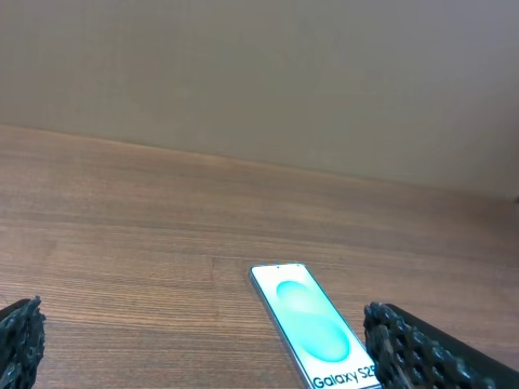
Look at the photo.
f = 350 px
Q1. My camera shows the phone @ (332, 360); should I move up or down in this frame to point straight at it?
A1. Down.

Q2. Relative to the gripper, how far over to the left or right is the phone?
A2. Right 10.2 cm.

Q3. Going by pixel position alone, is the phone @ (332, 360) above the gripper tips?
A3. No.

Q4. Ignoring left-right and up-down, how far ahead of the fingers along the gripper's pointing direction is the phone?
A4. 13.1 cm.

